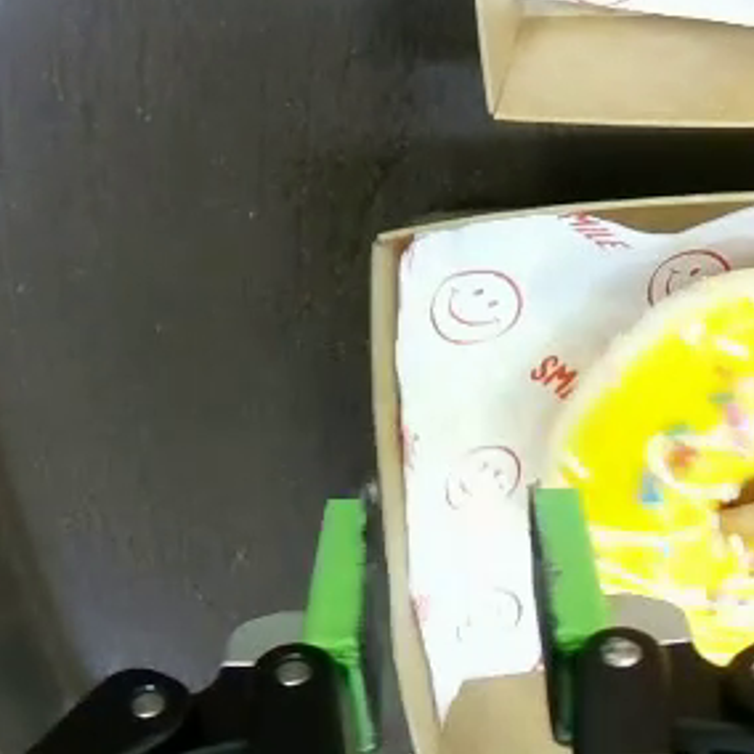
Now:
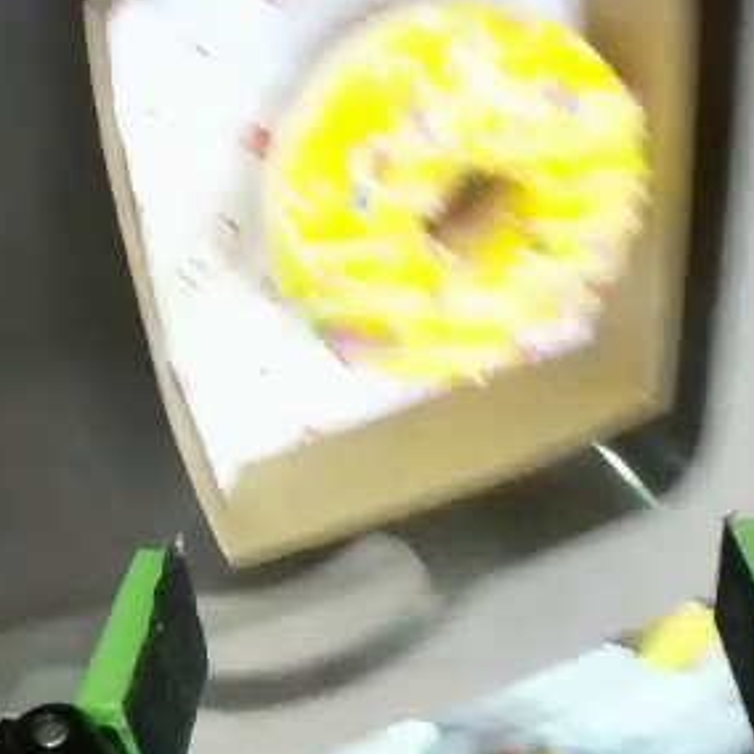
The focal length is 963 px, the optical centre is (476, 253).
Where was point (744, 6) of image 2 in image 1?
out of view
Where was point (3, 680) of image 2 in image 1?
out of view
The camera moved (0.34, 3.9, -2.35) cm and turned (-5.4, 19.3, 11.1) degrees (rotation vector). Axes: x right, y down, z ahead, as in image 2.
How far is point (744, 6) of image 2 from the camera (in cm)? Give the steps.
Same point in image 1: out of view, so can't triangulate
Estimated depth ≈ 24.9 cm
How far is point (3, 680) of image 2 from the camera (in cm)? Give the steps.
Same point in image 1: out of view, so can't triangulate
Estimated depth ≈ 24.7 cm
